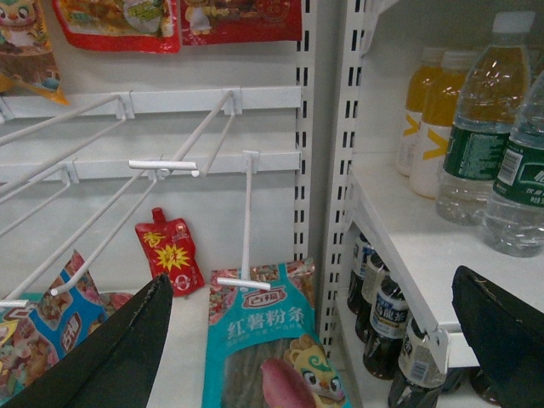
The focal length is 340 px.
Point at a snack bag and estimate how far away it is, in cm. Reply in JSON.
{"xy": [142, 25], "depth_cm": 41.2}
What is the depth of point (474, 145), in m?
0.364
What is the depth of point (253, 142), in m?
0.541
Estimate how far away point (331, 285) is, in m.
0.716
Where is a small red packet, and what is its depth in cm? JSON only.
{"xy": [167, 242], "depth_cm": 60.9}
